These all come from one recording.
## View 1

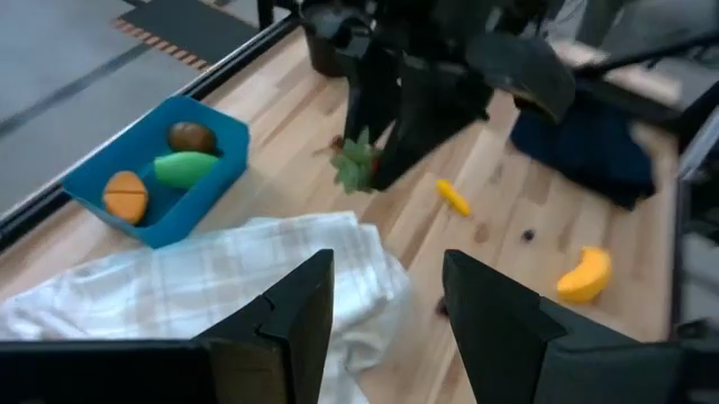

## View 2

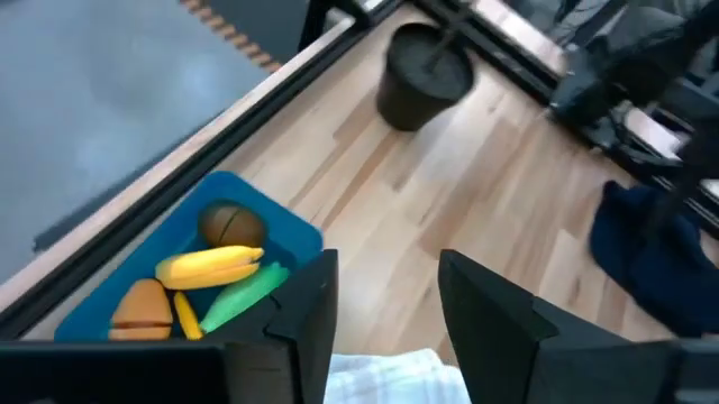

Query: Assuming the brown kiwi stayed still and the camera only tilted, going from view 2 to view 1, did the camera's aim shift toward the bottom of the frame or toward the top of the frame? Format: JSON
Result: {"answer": "toward the bottom of the frame"}
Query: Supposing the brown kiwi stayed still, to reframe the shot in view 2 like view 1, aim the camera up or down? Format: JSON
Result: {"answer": "down"}
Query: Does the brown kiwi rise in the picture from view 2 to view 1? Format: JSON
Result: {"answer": "yes"}
